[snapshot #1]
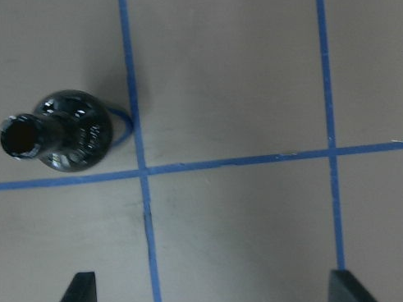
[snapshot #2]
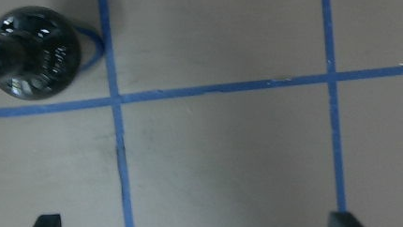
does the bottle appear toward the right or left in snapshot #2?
Left.
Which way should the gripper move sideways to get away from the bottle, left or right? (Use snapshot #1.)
Right.
